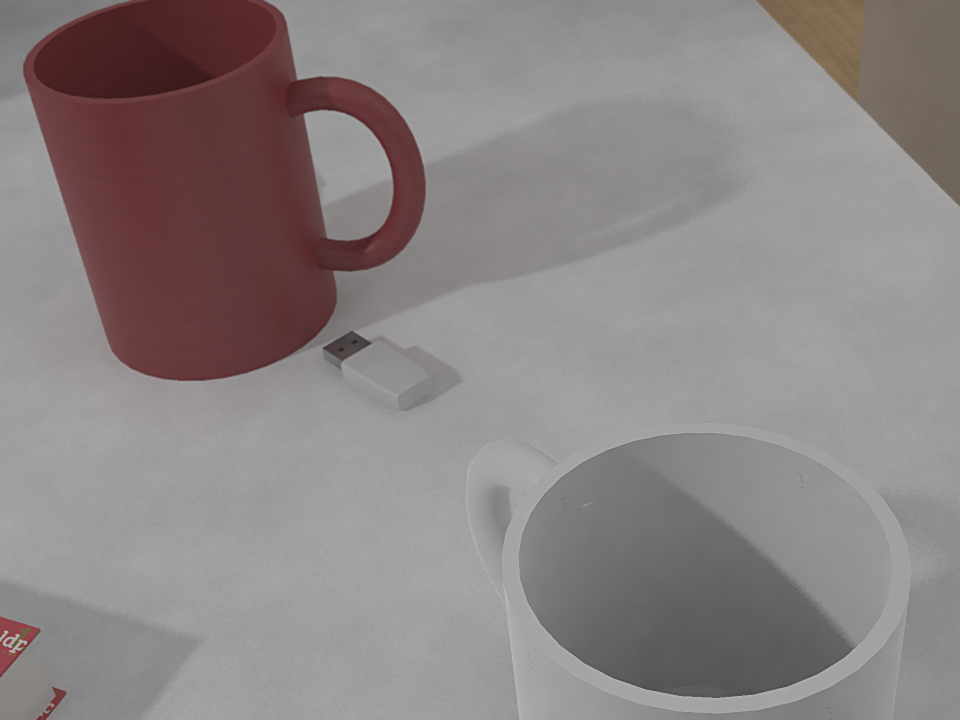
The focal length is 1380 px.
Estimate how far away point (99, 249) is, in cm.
40.6
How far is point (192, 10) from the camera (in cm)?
43.1
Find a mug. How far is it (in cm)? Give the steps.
Pixel: (205, 181)
Endpoints: (70, 223), (403, 118)
Apparent size = √((403 − 70)² + (223 − 118)²) = 349 px
True size ≈ 10.4 cm
Distance = focal length × true size ÷ apparent size = 1380 × 10.4 ÷ 349 = 41.1 cm
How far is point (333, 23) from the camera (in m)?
0.640
